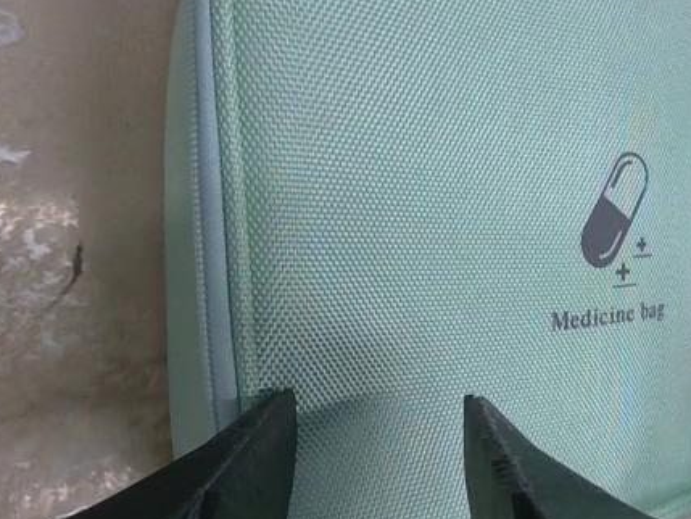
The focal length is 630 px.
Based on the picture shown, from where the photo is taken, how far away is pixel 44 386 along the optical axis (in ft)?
0.669

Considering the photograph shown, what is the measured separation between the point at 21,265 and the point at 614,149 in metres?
0.193

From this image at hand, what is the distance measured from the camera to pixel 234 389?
0.141m

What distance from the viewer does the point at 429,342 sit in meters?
0.171

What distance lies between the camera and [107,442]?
0.699ft

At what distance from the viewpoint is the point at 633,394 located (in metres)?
0.216

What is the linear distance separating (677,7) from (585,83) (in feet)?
0.202

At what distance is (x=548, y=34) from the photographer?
0.192 metres

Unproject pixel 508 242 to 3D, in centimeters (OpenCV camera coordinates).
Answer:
(4.9, -0.5, 18.5)

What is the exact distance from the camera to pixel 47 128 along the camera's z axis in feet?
0.675

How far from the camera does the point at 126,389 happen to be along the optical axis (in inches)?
8.52

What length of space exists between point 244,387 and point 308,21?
8.6 centimetres

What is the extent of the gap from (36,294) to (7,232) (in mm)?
20

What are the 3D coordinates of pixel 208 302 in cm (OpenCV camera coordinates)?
(-2.9, 0.9, 14.0)

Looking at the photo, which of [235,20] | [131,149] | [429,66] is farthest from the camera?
[131,149]

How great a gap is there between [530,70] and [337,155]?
0.073 m

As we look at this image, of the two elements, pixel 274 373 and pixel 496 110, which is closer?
pixel 274 373

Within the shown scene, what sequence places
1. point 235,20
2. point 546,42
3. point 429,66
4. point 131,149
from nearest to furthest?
point 235,20 < point 429,66 < point 546,42 < point 131,149

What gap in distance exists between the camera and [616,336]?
210 millimetres

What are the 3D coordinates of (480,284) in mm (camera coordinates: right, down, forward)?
(39, 7, 180)

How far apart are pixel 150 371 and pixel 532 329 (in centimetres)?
12.9

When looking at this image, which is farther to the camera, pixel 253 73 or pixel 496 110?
pixel 496 110

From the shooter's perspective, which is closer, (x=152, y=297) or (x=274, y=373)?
(x=274, y=373)
